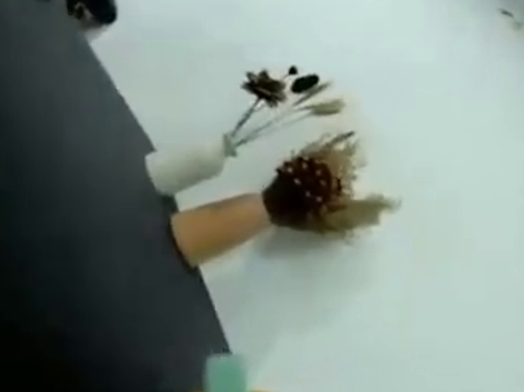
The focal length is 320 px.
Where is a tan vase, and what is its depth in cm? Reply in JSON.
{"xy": [206, 229], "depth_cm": 46.1}
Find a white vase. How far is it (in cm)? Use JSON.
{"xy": [179, 168], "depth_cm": 47.7}
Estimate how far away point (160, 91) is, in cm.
75.1
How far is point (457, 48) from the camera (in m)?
0.68
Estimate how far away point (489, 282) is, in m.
0.51
